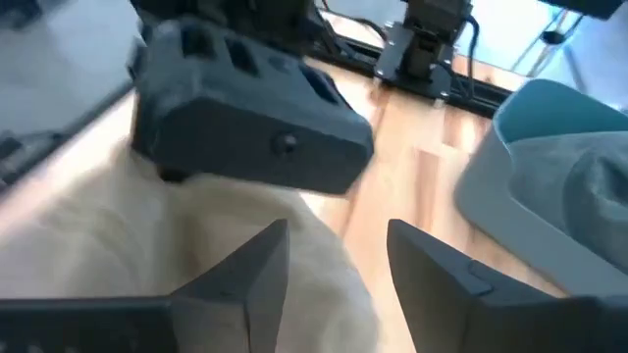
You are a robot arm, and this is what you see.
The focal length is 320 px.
[request] Determine whether the teal bin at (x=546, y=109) is within 200 mm of the end-effector fingertips. Reply YES or NO.
[reply] NO.
